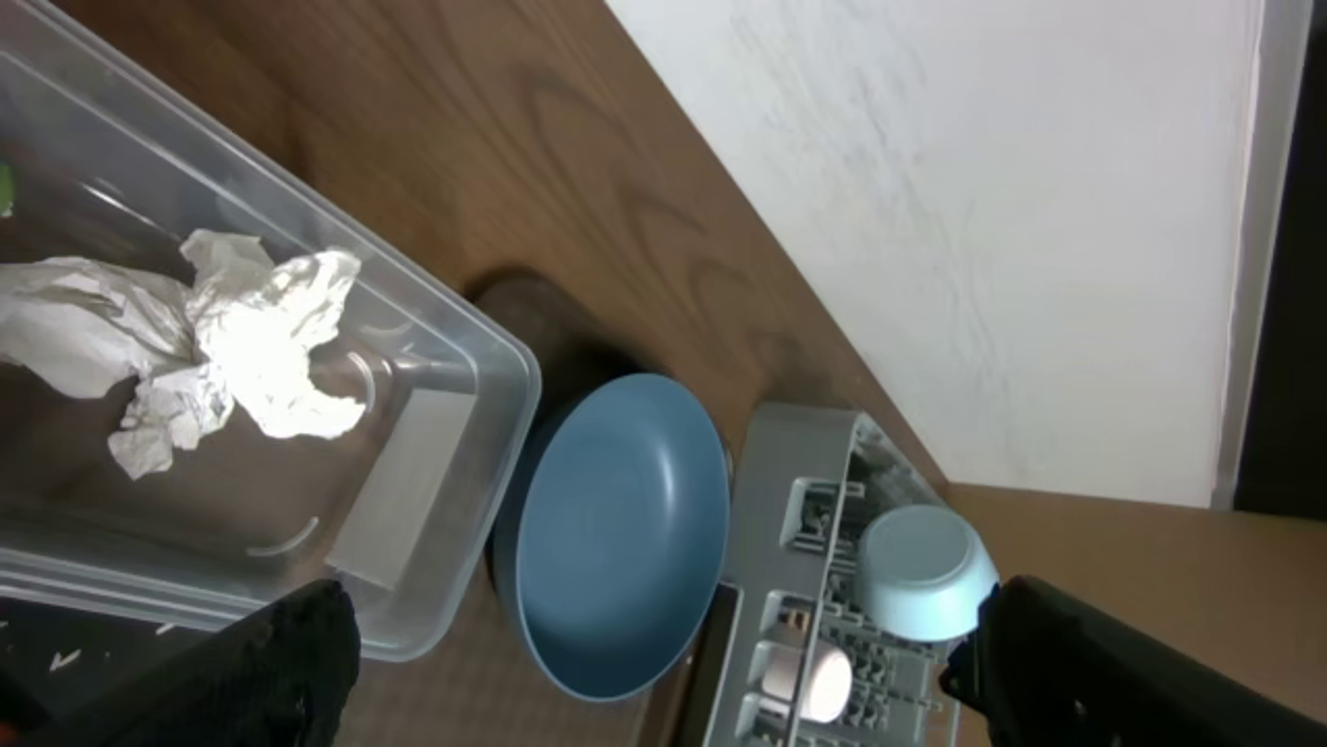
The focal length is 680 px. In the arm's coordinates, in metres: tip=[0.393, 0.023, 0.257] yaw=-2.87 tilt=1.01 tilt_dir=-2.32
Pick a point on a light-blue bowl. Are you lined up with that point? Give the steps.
Light-blue bowl: pixel (610, 536)
Where the gripper would land, going straight down: (105, 459)
Gap right in the picture ≈ 0.281 m
Gap up in the picture ≈ -0.078 m
Picture right, in the arm's axes = (cos(yaw), sin(yaw)) = (cos(-2.87), sin(-2.87)) = (-0.963, -0.268)
Picture up, in the arm's axes = (-sin(yaw), cos(yaw)) = (0.268, -0.963)
Move = gap right × picture right + gap up × picture up = 0.281 × (-0.963, -0.268) + (-0.078) × (0.268, -0.963) = (-0.292, 0.000) m
New position = tip + move = (0.393, 0.023) + (-0.292, 0.000) = (0.101, 0.023) m
Length of the move = √((-0.292)² + 0.000²) = 0.292 m
Lined up (within 0.02 m)? 0.292 ≥ 0.02, so no
